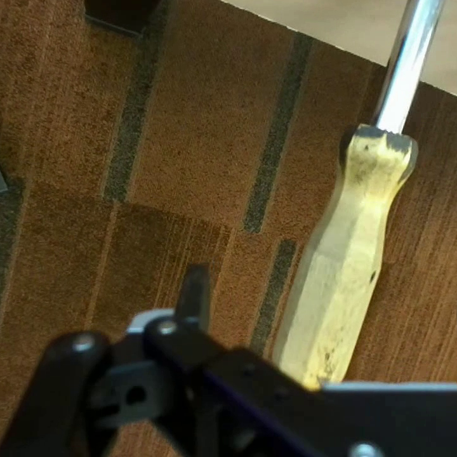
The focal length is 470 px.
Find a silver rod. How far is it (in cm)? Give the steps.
Position in the image: (412, 59)
Opposite edges: (390, 57), (422, 67)
Size in the image = √((422 - 390)² + (67 - 57)²) = 34 px
True size ≈ 1.5 cm
Depth = focal length · true size / size in the image = 470 · 1.5 / 34 = 20.7 cm
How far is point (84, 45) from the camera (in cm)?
91.6
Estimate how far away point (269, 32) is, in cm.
102.0
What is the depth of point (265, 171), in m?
1.09
